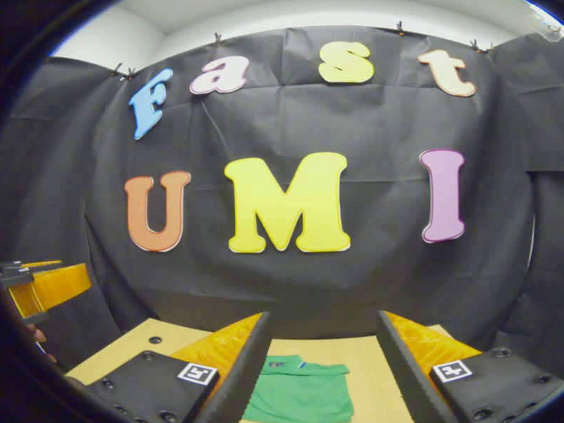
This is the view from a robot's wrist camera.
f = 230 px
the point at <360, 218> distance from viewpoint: 58.3cm
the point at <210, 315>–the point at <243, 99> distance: 80.3cm
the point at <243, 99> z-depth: 65.7cm
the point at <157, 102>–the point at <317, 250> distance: 84.9cm
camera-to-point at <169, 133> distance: 67.6cm
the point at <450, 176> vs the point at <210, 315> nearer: The point at <450, 176>
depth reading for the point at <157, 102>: 67.7cm
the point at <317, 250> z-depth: 59.9cm
